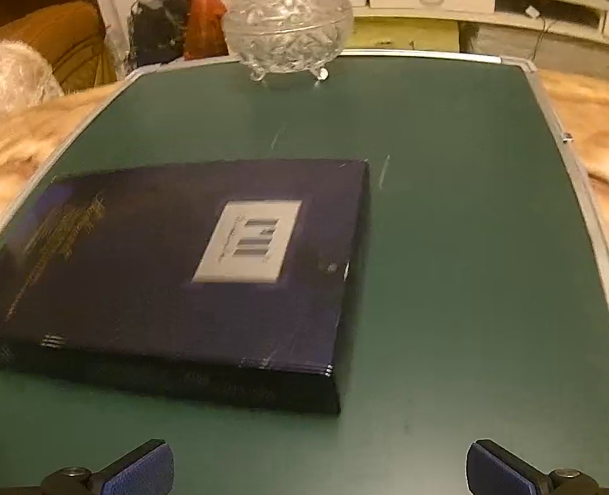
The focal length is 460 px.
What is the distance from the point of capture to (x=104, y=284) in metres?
0.263

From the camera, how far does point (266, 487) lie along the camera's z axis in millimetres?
212

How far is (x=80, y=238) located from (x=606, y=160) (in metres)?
0.483

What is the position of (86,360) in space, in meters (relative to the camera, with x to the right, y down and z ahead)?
(-0.127, 0.061, 0.243)

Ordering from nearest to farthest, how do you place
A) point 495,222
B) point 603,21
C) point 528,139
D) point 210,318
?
point 210,318
point 495,222
point 528,139
point 603,21

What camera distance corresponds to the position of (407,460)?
0.213m

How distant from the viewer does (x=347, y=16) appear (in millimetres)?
500

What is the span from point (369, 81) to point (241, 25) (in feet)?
0.533

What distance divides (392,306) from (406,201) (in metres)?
0.106

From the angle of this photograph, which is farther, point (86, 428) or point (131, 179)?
point (131, 179)

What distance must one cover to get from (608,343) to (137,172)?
14.07 inches

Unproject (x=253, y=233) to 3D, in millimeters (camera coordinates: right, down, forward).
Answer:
(-30, -8, 275)

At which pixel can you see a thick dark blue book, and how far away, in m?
(182, 273), 0.260 m

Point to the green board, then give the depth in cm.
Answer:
[481,279], 29.2 cm

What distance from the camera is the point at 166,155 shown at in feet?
1.511

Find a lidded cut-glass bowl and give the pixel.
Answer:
[289, 27]

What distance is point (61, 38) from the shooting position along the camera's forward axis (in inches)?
49.82

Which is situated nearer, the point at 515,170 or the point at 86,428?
the point at 86,428

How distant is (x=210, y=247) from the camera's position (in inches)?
10.69

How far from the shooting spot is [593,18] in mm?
1434
